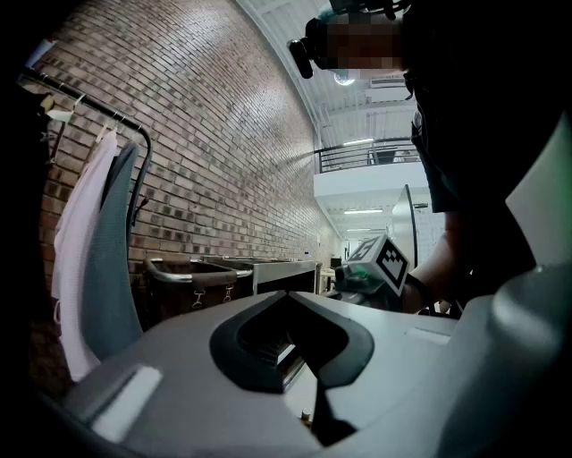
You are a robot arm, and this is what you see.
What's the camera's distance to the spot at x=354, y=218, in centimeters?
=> 461.8 centimeters
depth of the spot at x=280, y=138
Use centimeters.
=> 173.5 centimeters
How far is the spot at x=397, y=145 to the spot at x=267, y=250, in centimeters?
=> 400.3 centimeters
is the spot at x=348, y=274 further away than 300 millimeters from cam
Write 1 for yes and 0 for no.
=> 0
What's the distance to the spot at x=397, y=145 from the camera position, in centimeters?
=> 254.0 centimeters
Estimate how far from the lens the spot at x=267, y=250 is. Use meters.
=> 1.388 meters
